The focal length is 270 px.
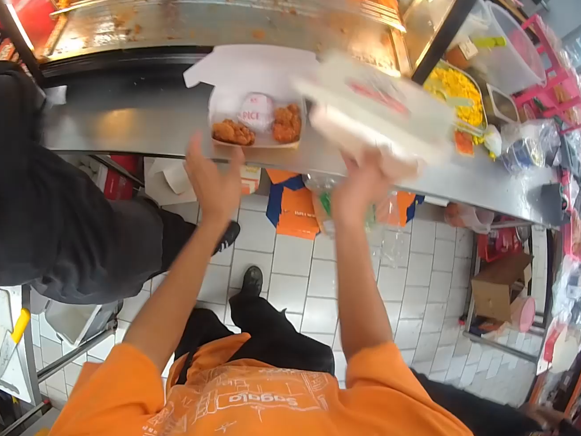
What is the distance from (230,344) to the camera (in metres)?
0.496

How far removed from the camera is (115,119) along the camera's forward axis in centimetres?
55.5

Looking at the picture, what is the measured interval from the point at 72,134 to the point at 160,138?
27.1cm

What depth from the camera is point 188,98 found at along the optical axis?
0.569m

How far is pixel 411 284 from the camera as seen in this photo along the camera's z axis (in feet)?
4.804

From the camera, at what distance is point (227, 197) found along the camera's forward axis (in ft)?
1.289

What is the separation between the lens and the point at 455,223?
4.622 feet

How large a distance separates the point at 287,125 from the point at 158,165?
2.006 feet

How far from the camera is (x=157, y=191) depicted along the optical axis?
975 millimetres

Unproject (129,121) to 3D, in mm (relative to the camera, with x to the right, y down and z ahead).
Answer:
(-398, -250, 571)

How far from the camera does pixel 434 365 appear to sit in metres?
1.421

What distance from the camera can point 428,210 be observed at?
1.452 meters

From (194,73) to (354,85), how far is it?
0.322 metres

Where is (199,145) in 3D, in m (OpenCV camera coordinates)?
(-0.148, -0.121, 0.420)

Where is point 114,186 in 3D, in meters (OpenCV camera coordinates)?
(-0.652, -0.124, 0.860)
